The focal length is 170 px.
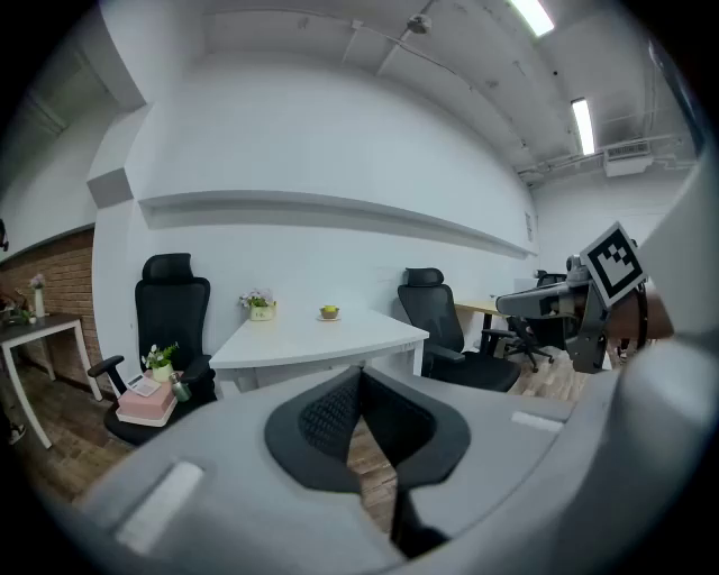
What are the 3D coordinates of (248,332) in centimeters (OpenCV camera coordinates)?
(-49.0, 20.8, 65.6)

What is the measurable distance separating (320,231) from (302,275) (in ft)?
0.993

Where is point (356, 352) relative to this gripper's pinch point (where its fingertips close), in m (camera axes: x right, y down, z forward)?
(-0.020, 0.176, 0.452)

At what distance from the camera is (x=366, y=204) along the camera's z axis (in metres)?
1.050

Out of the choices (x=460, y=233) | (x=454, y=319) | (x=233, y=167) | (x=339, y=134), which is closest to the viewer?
(x=233, y=167)

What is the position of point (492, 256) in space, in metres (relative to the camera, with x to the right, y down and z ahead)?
(1.797, -0.399, 1.943)

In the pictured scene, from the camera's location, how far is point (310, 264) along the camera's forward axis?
3.380 feet

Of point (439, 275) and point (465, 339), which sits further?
point (465, 339)

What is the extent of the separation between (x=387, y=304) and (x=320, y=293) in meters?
0.508

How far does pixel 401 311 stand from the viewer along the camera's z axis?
1.329 metres

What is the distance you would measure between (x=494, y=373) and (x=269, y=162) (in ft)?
5.877

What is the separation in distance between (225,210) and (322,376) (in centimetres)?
116.1

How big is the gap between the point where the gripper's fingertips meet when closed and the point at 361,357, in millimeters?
510

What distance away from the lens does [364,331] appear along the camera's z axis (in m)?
0.722

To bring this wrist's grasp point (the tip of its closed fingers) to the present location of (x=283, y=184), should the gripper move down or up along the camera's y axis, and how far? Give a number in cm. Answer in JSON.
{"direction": "up", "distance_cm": 60.4}

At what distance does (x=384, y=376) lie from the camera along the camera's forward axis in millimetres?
90

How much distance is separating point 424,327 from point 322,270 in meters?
0.789

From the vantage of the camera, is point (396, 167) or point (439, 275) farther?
point (439, 275)

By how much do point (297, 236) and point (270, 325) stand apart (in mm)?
546

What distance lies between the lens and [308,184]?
2.792ft

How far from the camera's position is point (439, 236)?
4.856 ft

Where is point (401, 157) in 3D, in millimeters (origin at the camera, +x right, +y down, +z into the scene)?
(322, -996, 1112)

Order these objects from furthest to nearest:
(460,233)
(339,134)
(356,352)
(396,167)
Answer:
1. (460,233)
2. (396,167)
3. (339,134)
4. (356,352)

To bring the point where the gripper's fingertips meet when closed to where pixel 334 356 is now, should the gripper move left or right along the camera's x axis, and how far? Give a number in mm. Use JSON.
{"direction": "left", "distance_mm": 93}

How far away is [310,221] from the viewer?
101.2 centimetres

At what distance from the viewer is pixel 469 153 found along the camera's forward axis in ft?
5.008

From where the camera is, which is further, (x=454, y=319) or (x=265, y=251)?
(x=454, y=319)
